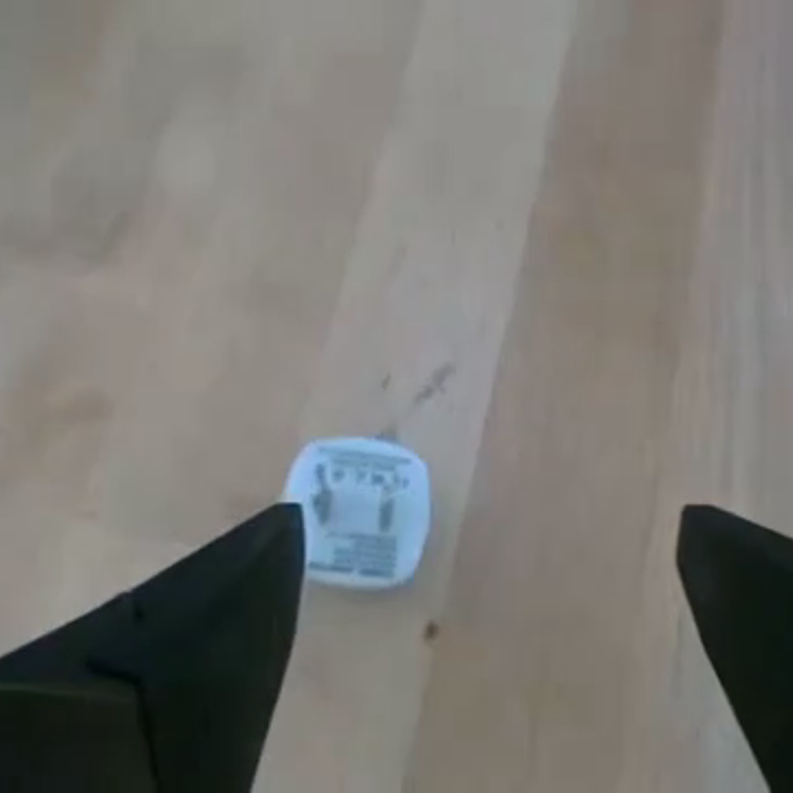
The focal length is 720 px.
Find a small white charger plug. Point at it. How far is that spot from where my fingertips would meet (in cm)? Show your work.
Where the fingertips would meet: pixel (490, 528), depth ≈ 11.0 cm
Small white charger plug: pixel (357, 512), depth ≈ 14.3 cm
Ahead = object depth − fingertip depth = 14.3 − 11.0 = 3.3 cm
Right of the fingertips ≈ -2.3 cm
Down from the fingertips ≈ 0.3 cm
Distance = √(ahead² + right² + down²) = √(3.3² + (-2.3)² + 0.3²) = 4.0 cm
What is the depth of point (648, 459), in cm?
17.8
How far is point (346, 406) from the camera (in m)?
0.18
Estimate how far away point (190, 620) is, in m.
0.07
